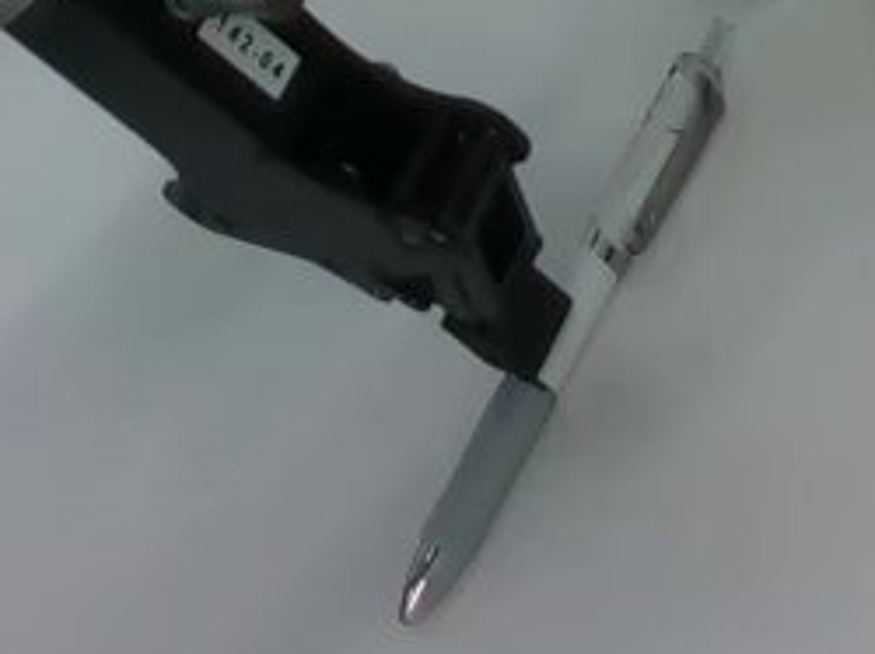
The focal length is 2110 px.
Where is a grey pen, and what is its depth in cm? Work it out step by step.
Pixel: (666, 148)
Opposite edges: (406, 623), (731, 31)
Size in pixels = √((731 − 406)² + (623 − 31)²) = 675 px
Physical size ≈ 15.0 cm
Distance = focal length × physical size ÷ size in pixels = 2110 × 15.0 ÷ 675 = 46.9 cm
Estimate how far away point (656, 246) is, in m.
0.45
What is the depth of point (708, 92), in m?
0.46
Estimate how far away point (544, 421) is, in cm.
43.2
